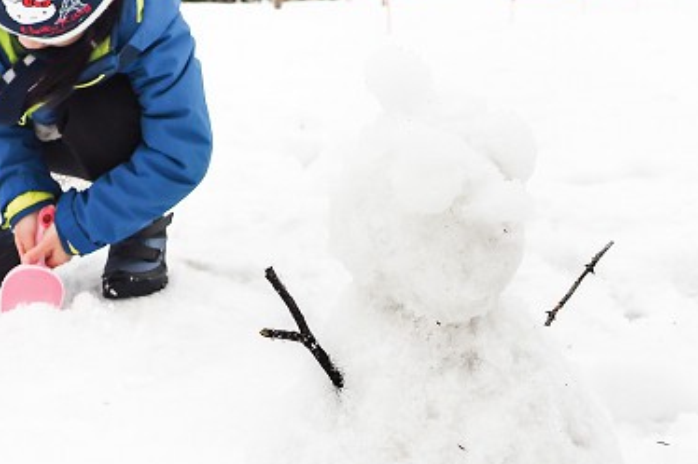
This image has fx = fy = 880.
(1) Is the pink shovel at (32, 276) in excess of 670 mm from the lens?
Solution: Yes.
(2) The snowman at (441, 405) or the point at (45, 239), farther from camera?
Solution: The point at (45, 239).
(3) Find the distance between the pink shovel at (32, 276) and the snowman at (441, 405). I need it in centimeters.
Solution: About 68.6 cm.
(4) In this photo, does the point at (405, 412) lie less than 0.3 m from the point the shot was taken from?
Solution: No.
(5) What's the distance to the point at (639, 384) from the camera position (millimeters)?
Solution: About 1035 mm.
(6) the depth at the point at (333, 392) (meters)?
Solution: About 0.722 m.
